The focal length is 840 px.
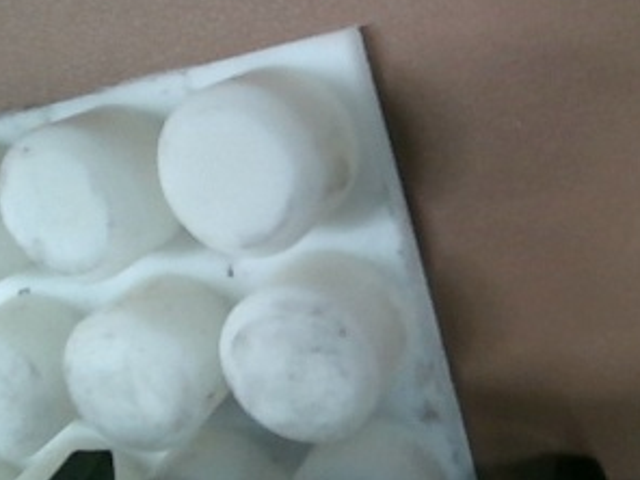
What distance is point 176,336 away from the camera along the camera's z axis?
0.145 metres

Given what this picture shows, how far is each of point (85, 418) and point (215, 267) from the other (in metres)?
0.034

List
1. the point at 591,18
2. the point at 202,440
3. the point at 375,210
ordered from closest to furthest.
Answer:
the point at 591,18 → the point at 375,210 → the point at 202,440

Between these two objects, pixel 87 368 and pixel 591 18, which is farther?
pixel 87 368

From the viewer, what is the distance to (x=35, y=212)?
13.8 cm

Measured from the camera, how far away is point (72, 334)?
150 millimetres

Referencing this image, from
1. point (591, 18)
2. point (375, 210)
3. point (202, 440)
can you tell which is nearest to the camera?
point (591, 18)

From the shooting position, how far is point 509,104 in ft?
0.414

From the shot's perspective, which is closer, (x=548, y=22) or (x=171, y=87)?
(x=548, y=22)

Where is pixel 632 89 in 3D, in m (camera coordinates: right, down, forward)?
(0.046, -0.022, 0.118)

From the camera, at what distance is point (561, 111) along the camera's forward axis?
4.86 inches

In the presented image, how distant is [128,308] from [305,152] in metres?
0.048

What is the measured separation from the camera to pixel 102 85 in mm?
153

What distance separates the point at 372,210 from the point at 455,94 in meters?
0.024

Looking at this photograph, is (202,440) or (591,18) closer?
(591,18)

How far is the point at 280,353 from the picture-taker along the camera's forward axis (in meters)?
0.131

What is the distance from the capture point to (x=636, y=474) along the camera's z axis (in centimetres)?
14.2

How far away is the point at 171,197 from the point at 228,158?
1.3 centimetres

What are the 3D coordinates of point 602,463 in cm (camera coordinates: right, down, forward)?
(4.9, 3.8, 14.3)

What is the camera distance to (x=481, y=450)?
15.2 centimetres

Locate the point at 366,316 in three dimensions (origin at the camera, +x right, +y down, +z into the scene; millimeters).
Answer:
(7, 12, 132)

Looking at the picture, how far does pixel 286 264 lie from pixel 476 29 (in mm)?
51

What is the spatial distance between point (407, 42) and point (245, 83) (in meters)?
0.026
